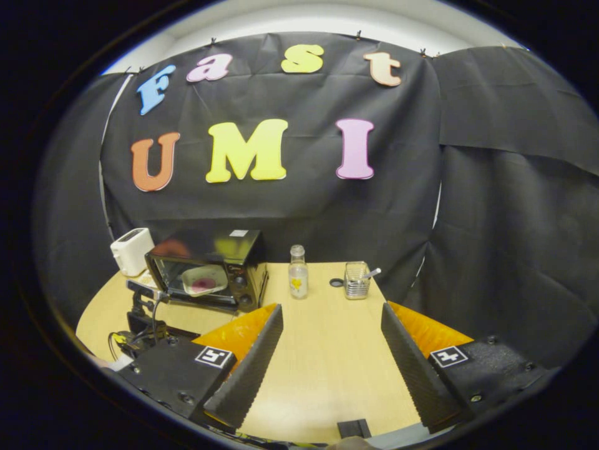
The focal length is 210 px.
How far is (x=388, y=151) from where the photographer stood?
757 mm

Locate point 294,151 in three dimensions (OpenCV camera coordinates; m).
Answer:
(-0.027, -0.338, 0.765)

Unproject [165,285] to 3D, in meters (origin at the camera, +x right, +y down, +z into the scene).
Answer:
(-0.450, 0.214, 0.518)

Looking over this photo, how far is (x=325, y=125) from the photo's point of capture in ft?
2.40

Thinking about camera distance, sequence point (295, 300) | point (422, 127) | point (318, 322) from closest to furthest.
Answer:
point (318, 322) < point (295, 300) < point (422, 127)

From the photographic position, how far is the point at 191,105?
2.139 feet

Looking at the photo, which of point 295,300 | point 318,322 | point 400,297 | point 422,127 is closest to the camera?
point 318,322

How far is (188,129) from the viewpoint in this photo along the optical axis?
68.9 cm

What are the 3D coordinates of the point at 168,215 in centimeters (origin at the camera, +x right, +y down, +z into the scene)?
(-62.9, -5.2, 80.1)

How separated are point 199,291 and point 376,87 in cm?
114.1

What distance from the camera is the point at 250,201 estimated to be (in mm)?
821

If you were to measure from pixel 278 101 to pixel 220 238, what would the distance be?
665 mm

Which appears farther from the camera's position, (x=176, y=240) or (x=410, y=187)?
(x=410, y=187)

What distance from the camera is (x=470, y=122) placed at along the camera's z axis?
0.50m

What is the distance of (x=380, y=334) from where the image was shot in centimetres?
42.4

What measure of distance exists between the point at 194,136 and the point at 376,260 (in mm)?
1080

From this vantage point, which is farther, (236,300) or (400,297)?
(400,297)

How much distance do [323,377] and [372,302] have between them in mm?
324

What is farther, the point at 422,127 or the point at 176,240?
the point at 422,127

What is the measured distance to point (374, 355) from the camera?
0.35 m

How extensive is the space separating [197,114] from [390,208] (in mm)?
1024

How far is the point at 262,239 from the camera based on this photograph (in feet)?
2.24

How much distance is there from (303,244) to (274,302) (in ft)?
1.18
